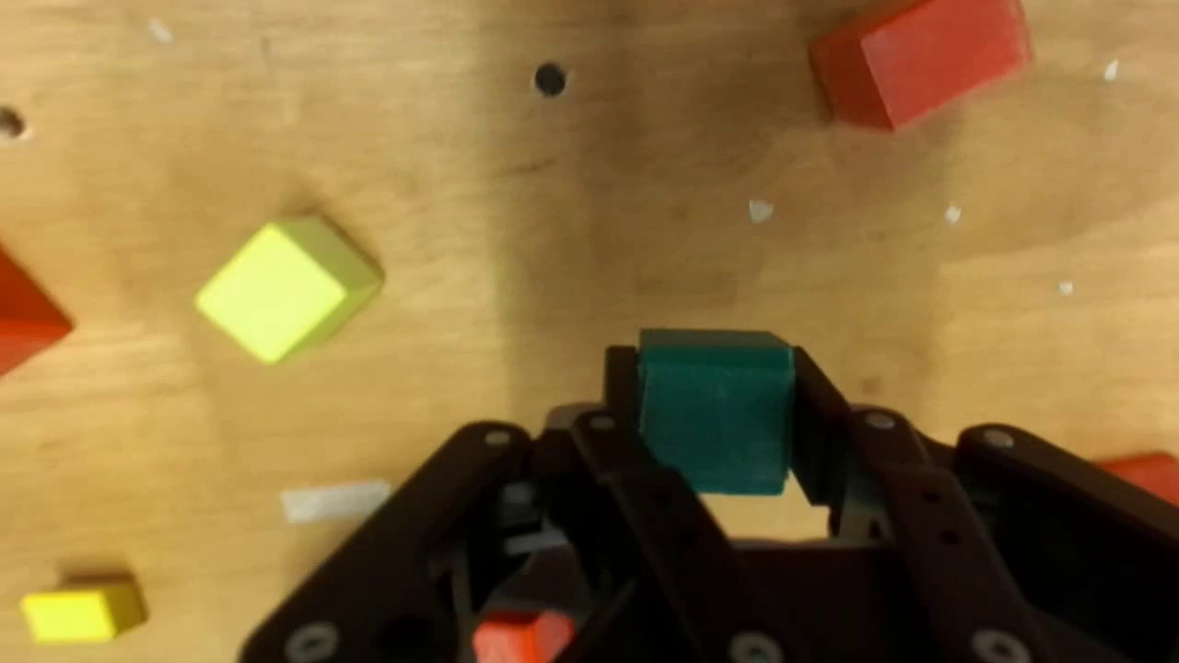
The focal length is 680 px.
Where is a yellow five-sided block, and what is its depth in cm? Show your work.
Pixel: (297, 282)
Edge pixels: (237, 341), (342, 236)
Size in pixels = sqrt((342 - 237)**2 + (341 - 236)**2) = 148 px
Real size ~ 4.2 cm
Depth = focal length * real size / size in pixels = 680 * 4.2 / 148 = 19.3 cm
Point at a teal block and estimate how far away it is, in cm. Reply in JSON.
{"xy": [714, 374], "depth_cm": 14.3}
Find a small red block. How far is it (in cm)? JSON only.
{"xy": [1148, 471], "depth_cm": 24.9}
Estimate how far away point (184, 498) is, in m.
0.247
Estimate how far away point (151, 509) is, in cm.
24.9
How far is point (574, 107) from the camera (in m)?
0.201
